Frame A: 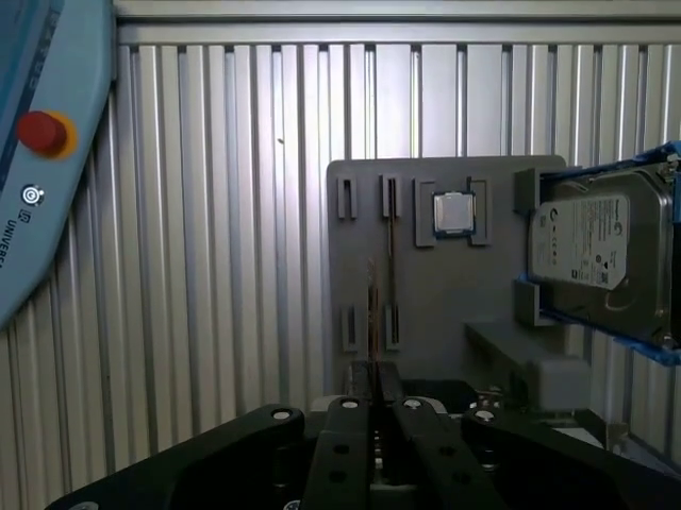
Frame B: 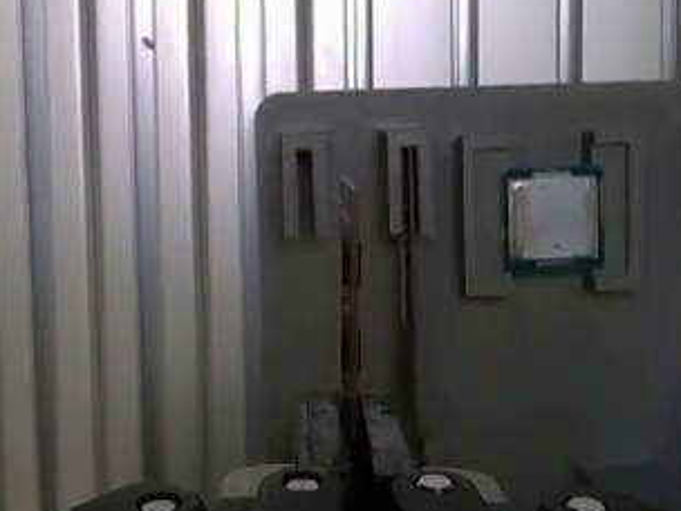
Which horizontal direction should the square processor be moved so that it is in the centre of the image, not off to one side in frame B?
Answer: left
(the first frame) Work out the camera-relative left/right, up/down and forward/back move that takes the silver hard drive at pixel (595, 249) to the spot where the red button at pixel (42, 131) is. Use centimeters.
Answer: left: 38, up: 9, forward: 4
